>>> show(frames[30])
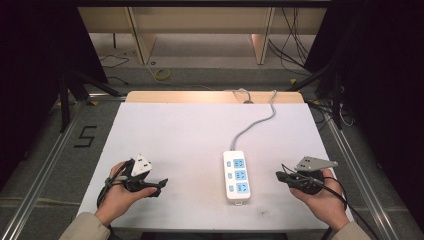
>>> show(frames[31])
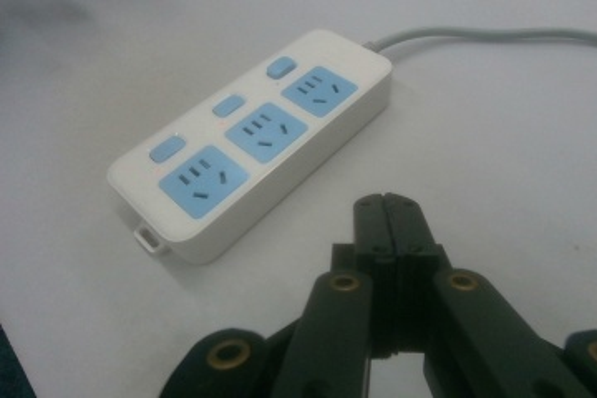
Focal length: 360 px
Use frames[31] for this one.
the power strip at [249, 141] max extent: 176 millimetres.
